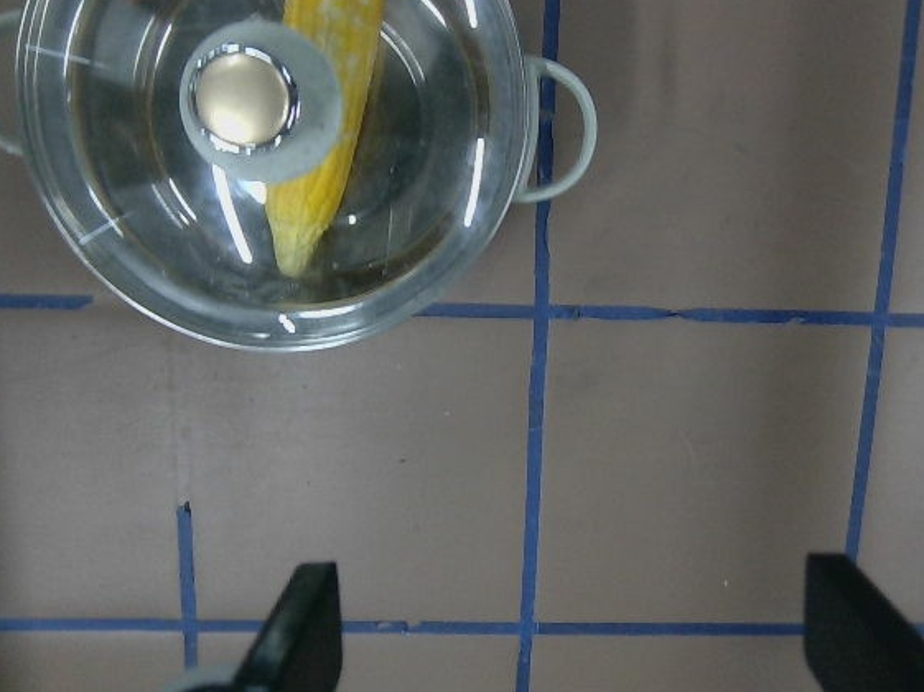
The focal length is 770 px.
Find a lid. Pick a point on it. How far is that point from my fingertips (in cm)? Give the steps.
Where the fingertips would meet: at (567, 572), depth ≈ 16.0 cm
Lid: at (231, 61), depth ≈ 30.4 cm
Forward = object depth - fingertip depth = 30.4 - 16.0 = 14.4 cm
Right of the fingertips ≈ -12.2 cm
Down from the fingertips ≈ -15.1 cm
Straight-line distance = sqrt(forward^2 + right^2 + down^2) = sqrt(14.4^2 + (-12.2)^2 + (-15.1)^2) = 24.2 cm
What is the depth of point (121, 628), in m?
0.55
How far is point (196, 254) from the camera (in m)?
0.41
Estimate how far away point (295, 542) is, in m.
0.55
